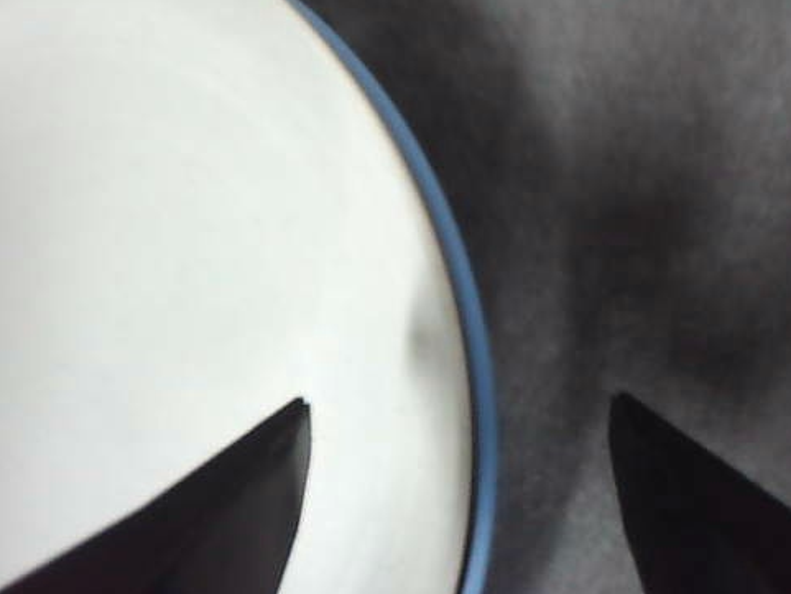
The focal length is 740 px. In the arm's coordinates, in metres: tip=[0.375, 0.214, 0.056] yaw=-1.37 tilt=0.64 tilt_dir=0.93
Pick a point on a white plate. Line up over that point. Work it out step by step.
White plate: pixel (132, 229)
Going straight down, the gripper lands at: (466, 420)
Gap right in the image ≈ -0.084 m
Gap up in the image ≈ 0.035 m
Image right, in the arm's axes = (cos(yaw), sin(yaw)) = (cos(-1.37), sin(-1.37)) = (0.199, -0.980)
Image up, in the arm's axes = (-sin(yaw), cos(yaw)) = (0.980, 0.199)
Move = gap right × image right + gap up × image up = -0.084 × (0.199, -0.980) + 0.035 × (0.980, 0.199) = (0.018, 0.089) m
New position = tip + move = (0.375, 0.214) + (0.018, 0.089) = (0.393, 0.303) m
Distance to move = √(0.018² + 0.089²) = 0.091 m
Lined up already (within 0.02 m)? 0.091 ≥ 0.02, so no
